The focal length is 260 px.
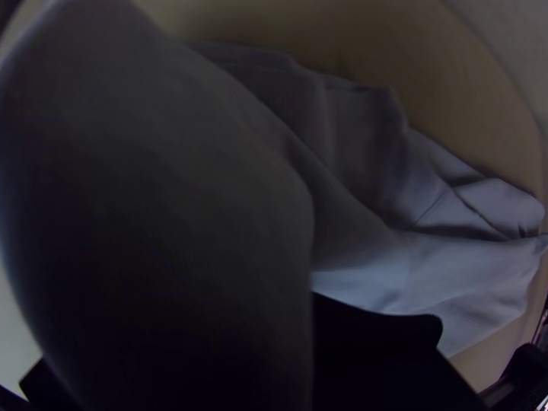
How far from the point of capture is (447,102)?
18.3cm

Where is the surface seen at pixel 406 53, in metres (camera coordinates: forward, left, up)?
(0.168, -0.111, 0.122)

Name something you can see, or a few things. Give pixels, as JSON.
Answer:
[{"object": "t-shirt", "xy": [200, 167]}]

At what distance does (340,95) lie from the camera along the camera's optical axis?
0.13 m

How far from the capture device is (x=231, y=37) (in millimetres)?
127

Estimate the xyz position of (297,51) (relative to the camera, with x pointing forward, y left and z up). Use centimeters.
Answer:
(13.8, -1.6, 9.2)

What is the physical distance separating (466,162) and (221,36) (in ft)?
0.72

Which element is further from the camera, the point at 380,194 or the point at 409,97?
the point at 409,97

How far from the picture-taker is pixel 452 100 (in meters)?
0.19

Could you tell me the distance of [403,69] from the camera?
166 millimetres

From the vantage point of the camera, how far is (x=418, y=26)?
17.7 centimetres

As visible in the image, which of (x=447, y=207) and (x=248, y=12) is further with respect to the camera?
(x=447, y=207)

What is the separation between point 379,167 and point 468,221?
9.7cm

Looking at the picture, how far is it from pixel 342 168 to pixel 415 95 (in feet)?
0.35

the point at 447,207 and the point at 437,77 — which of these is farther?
the point at 437,77

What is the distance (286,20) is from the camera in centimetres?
13.6

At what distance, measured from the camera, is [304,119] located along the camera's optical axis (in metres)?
0.12

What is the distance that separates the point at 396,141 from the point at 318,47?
2.94 inches
